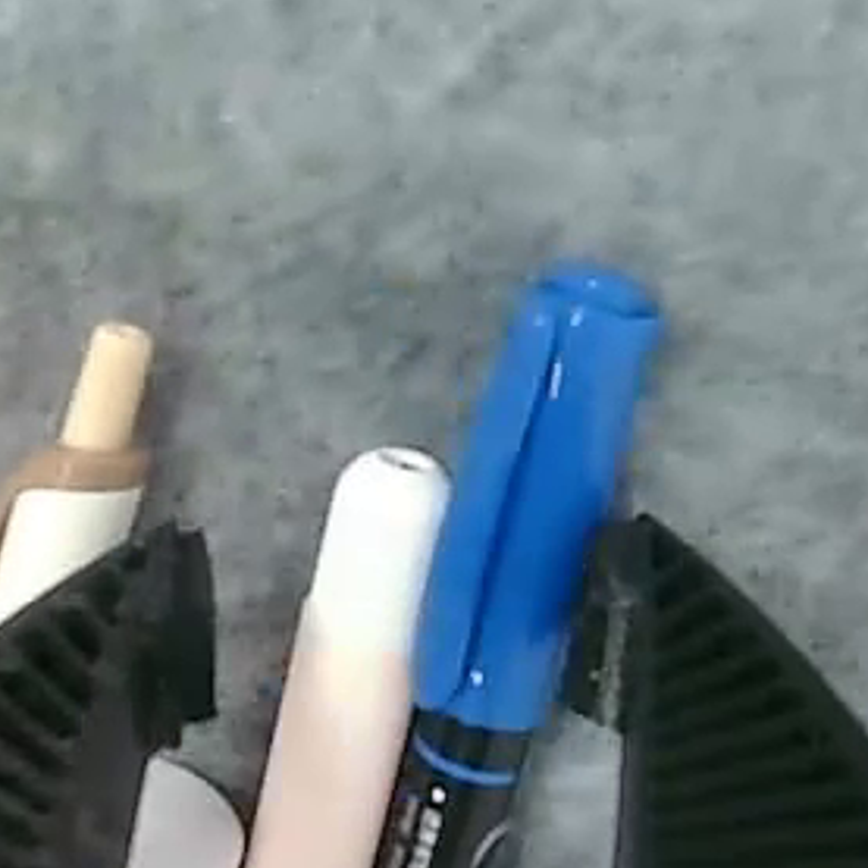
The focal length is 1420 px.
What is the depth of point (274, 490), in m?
0.132
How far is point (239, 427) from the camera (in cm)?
13.1
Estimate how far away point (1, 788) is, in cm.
9.7
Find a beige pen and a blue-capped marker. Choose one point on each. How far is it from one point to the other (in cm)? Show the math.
Beige pen: pixel (64, 509), depth ≈ 12.6 cm
Blue-capped marker: pixel (553, 430), depth ≈ 11.9 cm
Difference across the image ≈ 4.3 cm
Depth difference = 12.6 - 11.9 = 0.7 cm
Straight-line distance = sqrt(difference across the image^2 + depth difference^2) = sqrt(4.3^2 + 0.7^2) = 4.4 cm
